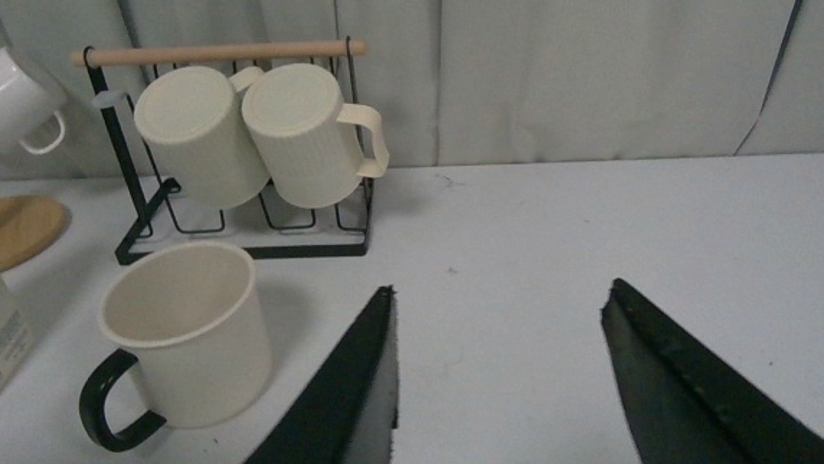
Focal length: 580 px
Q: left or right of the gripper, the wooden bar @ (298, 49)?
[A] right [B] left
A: B
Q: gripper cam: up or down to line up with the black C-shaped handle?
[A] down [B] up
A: A
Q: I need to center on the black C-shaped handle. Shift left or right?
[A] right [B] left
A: B
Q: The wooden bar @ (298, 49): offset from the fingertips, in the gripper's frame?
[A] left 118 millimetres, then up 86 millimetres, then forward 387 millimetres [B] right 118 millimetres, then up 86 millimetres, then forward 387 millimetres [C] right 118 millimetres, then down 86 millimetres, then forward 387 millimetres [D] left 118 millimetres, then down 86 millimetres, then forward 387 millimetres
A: D
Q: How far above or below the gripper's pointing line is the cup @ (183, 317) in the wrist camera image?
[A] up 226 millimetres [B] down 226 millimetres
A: B
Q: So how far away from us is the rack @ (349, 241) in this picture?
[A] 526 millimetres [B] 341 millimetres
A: A
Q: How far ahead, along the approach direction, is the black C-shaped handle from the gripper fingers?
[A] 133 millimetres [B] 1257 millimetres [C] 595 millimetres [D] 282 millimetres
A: A
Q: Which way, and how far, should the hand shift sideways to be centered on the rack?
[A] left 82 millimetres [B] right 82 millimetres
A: A
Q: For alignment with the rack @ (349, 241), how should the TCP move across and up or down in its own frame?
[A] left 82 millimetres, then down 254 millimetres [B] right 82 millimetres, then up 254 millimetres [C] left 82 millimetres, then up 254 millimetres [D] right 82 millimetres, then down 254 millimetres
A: A
